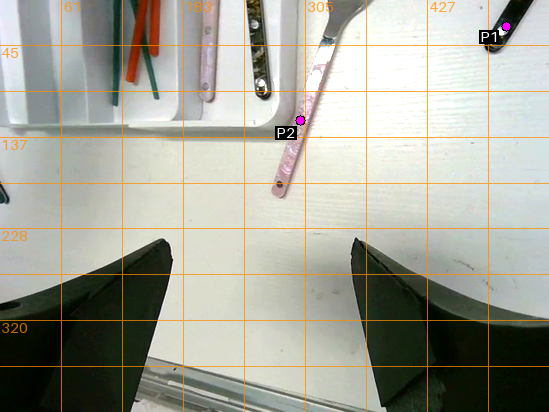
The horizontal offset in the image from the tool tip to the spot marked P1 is 0.158m to the right.
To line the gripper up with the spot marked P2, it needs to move 0.026m to the right.
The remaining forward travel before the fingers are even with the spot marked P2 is 0.146m.
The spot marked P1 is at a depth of 0.219m.
